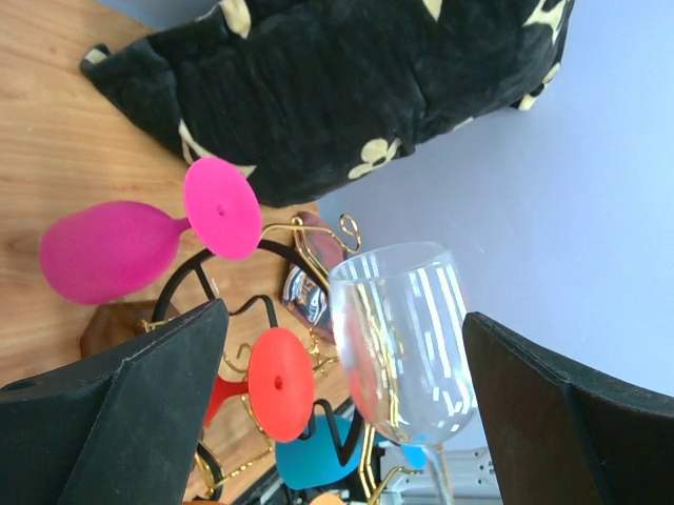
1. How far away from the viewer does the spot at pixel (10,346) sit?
About 377 mm
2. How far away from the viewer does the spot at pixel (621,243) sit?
About 771 mm
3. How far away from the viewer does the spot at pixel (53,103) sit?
About 463 mm
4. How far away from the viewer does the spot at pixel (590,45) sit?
About 747 mm
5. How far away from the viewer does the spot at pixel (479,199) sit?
About 865 mm
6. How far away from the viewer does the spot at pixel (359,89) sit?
About 514 mm
